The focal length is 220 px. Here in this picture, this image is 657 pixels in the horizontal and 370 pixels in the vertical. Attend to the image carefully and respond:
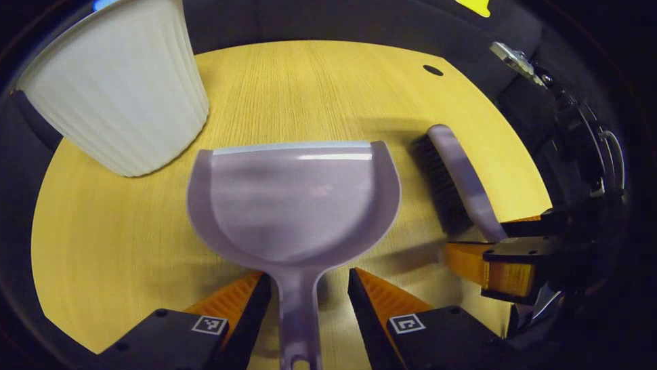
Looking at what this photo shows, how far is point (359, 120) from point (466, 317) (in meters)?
0.23

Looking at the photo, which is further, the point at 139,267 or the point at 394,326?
the point at 139,267

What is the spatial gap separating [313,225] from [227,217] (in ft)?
0.23

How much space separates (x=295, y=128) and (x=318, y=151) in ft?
0.21

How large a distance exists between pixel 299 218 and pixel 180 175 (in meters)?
0.14

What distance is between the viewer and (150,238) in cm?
14.7

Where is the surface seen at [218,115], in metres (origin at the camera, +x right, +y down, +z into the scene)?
(-0.130, -0.099, 0.227)

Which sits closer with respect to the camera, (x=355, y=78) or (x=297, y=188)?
(x=297, y=188)

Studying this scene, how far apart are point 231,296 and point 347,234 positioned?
0.326ft

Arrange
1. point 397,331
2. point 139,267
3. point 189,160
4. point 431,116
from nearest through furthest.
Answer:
point 397,331 → point 139,267 → point 189,160 → point 431,116

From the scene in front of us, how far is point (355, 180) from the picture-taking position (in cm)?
18.4

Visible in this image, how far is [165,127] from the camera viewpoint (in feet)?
0.49

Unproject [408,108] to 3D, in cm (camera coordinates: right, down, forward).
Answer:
(11.3, -12.0, 26.9)

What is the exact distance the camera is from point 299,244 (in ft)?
0.52

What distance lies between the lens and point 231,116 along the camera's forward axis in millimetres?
227

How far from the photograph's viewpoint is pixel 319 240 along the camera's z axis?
0.16 m

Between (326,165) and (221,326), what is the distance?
0.15 metres

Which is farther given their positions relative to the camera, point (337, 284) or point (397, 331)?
point (337, 284)

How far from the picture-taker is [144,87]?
101 mm

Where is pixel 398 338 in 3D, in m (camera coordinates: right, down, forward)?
(0.030, 0.065, 0.060)

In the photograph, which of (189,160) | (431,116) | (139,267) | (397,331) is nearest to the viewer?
(397,331)

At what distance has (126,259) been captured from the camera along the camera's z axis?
130 millimetres

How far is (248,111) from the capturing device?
233mm
